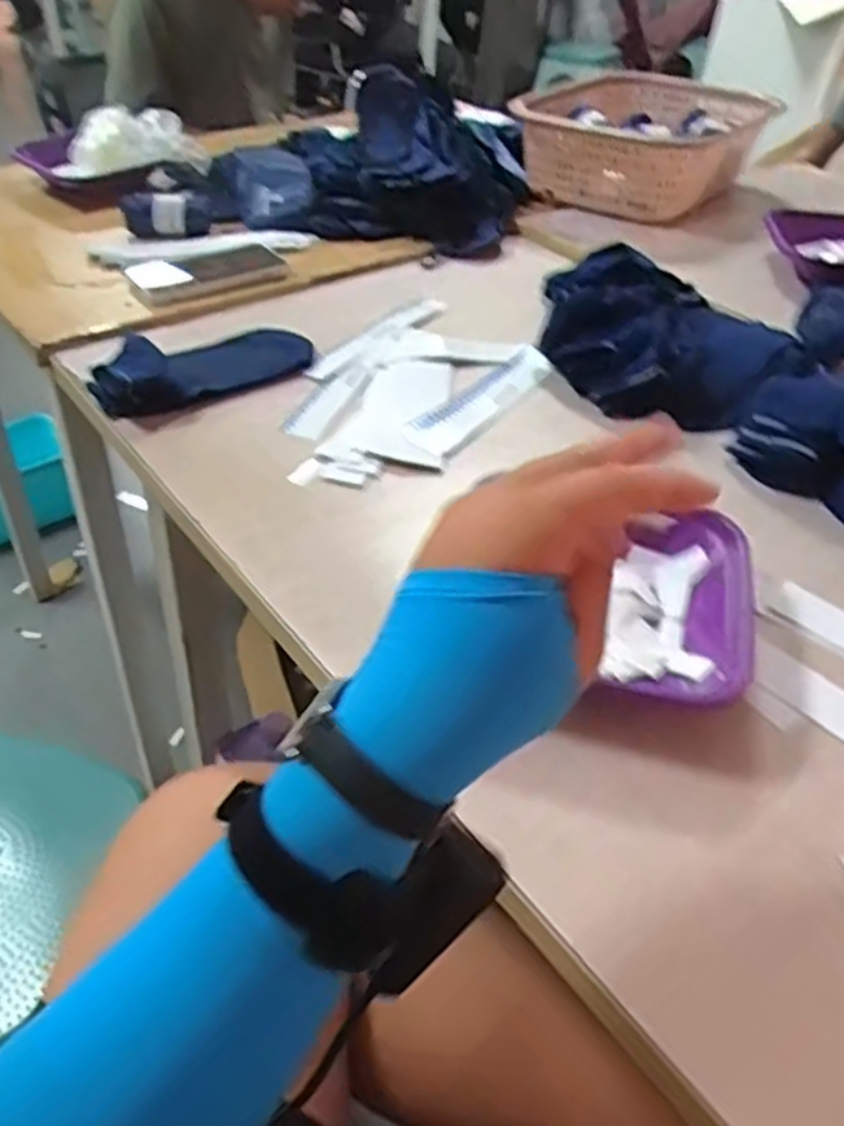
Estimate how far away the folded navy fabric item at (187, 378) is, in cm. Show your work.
Edges: (90, 374), (312, 364)
Actual span ≈ 19.7 cm
Apparent span = √((312 − 90)² + (374 − 364)²) = 222 px
Focal length ≈ 850 px
Distance = focal length × actual span / apparent span = 850 × 19.7 / 222 = 75.4 cm
